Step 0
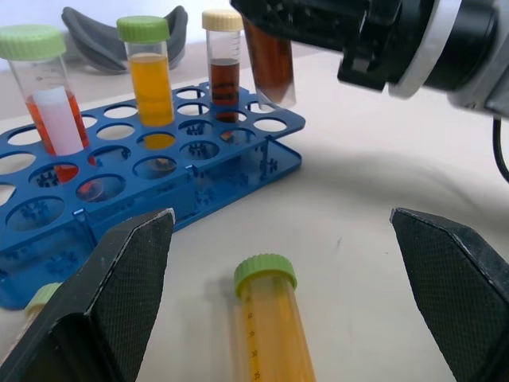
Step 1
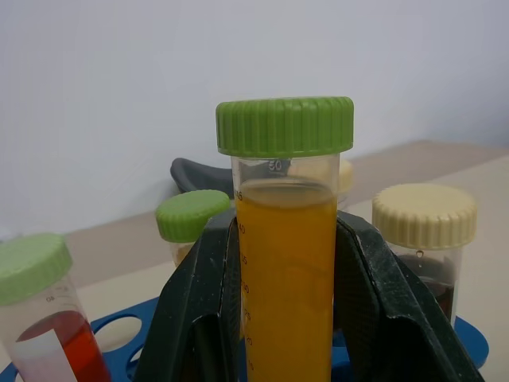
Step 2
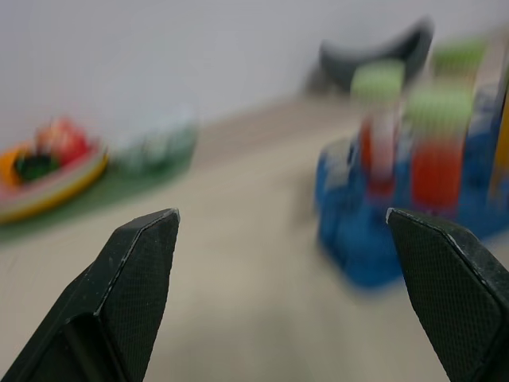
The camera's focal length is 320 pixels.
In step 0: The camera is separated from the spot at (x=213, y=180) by 26.3 cm.
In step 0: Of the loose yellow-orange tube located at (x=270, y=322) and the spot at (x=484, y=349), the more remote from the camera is the loose yellow-orange tube located at (x=270, y=322).
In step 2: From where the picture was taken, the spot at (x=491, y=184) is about 20.2 cm away.
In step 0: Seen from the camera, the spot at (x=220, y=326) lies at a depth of 16.8 cm.
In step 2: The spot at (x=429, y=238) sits 7.8 cm from the camera.
